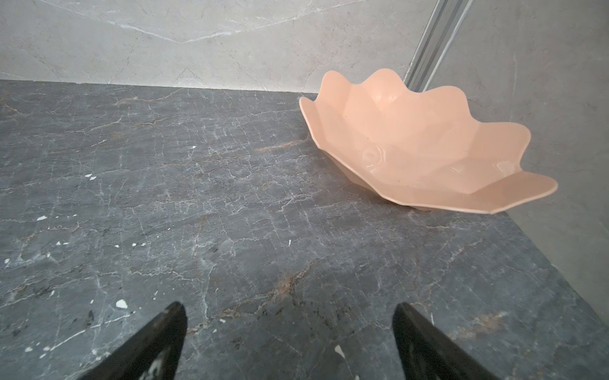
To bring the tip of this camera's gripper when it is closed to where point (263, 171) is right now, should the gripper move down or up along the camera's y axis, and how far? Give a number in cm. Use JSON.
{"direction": "up", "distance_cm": 7.2}

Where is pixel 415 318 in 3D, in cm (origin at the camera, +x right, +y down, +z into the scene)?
(4.6, 4.4, 7.8)

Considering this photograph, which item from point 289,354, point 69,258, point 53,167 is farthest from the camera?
point 53,167

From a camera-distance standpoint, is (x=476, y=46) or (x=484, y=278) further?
(x=476, y=46)

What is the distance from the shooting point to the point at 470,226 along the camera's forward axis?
233mm

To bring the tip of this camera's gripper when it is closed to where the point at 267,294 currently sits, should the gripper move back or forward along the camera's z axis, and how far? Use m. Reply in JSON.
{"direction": "forward", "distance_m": 0.076}

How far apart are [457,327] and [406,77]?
17.20 inches

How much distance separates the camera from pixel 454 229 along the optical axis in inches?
8.98

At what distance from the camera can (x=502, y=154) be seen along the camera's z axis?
0.240 meters

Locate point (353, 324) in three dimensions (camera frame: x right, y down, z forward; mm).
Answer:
(47, 96, 162)

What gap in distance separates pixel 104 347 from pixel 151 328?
0.365 ft

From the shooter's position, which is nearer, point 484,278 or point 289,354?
point 289,354

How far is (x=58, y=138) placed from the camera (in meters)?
0.267

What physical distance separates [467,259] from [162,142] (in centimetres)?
36.6

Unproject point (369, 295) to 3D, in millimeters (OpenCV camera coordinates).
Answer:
(65, 82, 177)

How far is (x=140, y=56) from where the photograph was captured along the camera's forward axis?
365 millimetres

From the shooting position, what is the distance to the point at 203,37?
0.357 metres

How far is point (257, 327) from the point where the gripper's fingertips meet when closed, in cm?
7.8

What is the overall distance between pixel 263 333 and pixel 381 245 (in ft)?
0.424

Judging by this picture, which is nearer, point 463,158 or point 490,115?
point 463,158

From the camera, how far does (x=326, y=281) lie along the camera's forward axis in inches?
7.12

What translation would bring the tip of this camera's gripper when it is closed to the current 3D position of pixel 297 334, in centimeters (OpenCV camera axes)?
(0.5, 4.8, 6.0)

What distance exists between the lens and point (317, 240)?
20.5 cm

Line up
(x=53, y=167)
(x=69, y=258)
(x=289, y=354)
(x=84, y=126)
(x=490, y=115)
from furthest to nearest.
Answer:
(x=490, y=115)
(x=84, y=126)
(x=53, y=167)
(x=69, y=258)
(x=289, y=354)

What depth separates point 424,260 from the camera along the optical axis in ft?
0.661

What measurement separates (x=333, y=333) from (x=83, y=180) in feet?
0.933

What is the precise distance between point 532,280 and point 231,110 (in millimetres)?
403
